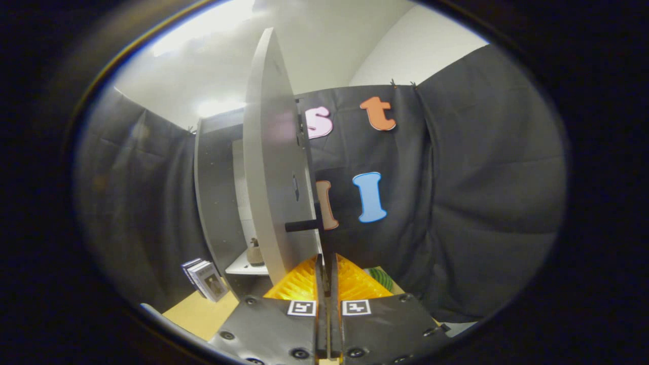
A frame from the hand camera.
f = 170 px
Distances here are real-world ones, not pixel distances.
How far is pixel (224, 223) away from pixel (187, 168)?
It comes to 67.3cm.
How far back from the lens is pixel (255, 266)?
46.1cm from the camera.
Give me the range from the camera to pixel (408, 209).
Estimated at 81.0cm.
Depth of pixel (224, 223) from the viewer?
52.5cm.
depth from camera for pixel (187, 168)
Around 79.1cm.
